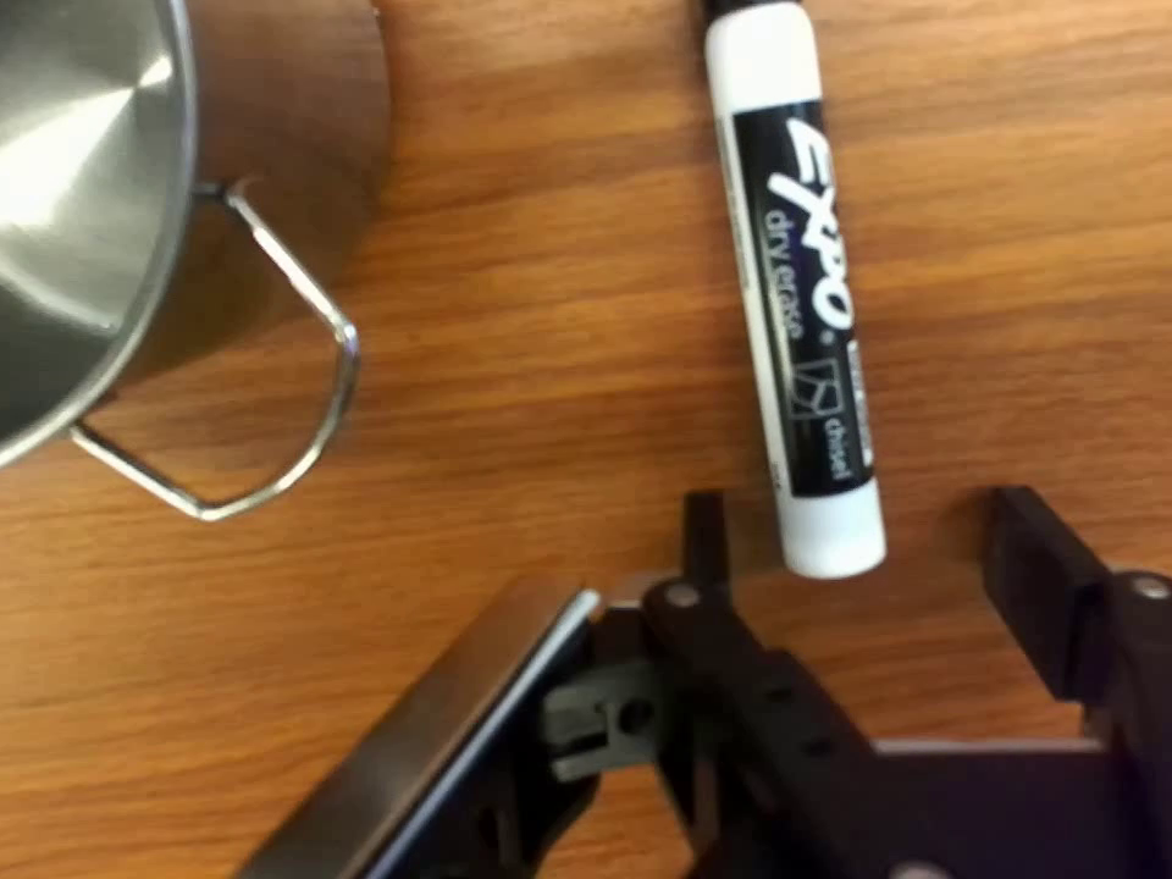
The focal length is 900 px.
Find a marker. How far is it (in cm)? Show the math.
Pixel: (805, 307)
Edge pixels: (741, 294), (848, 279)
Size in pixels = sqrt((848 - 741)**2 + (294 - 279)**2) = 108 px
Physical size ~ 1.8 cm
Distance = focal length * physical size / size in pixels = 900 * 1.8 / 108 = 15.0 cm
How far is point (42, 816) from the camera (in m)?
0.20
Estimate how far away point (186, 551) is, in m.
0.18
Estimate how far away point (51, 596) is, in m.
0.18
